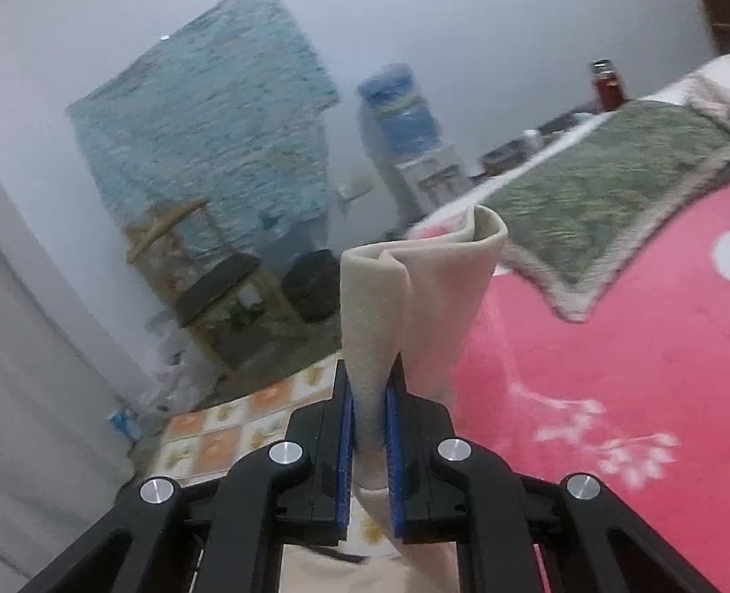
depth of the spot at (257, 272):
151 centimetres
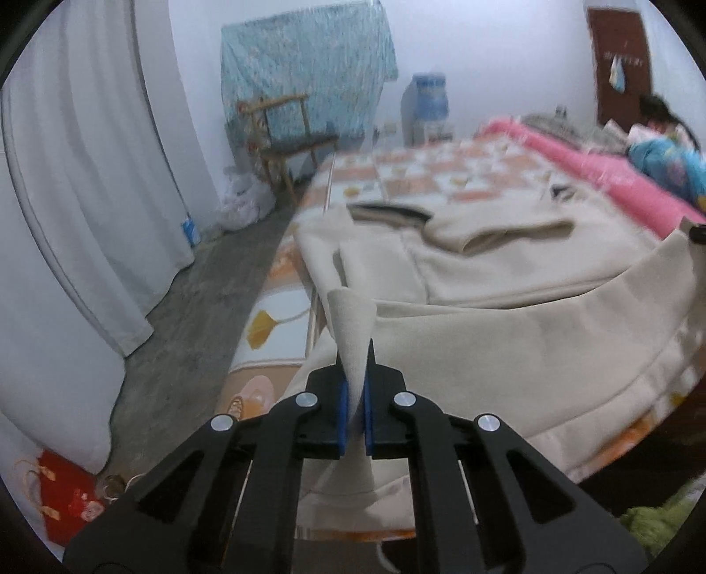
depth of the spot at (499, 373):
16 centimetres
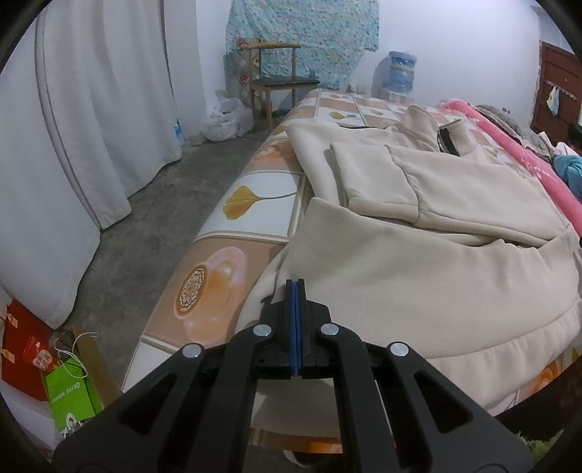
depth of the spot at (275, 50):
147 centimetres
